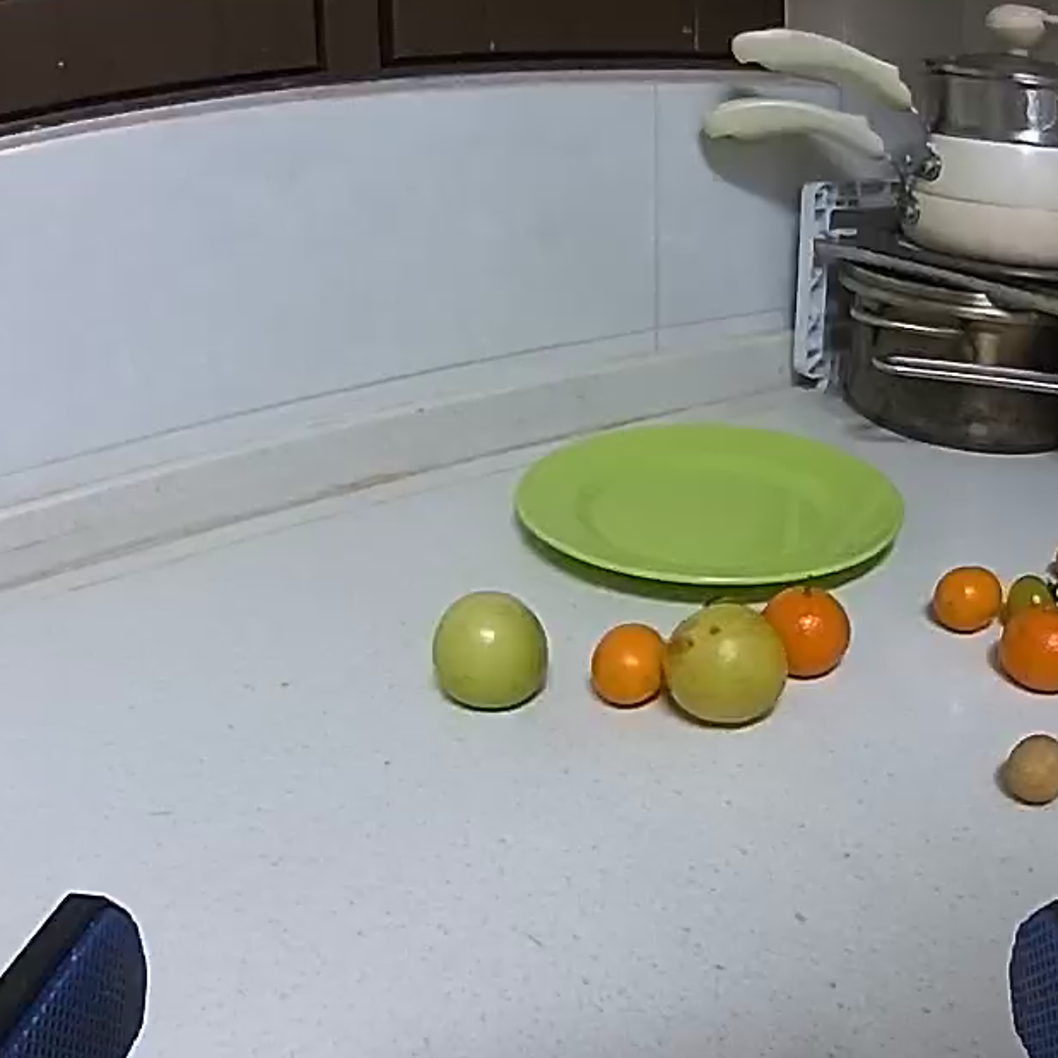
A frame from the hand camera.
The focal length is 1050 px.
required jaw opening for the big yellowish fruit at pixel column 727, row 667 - 5.0 cm
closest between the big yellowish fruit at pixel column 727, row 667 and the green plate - the big yellowish fruit
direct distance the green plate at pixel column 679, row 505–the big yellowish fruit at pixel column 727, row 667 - 22.5 cm
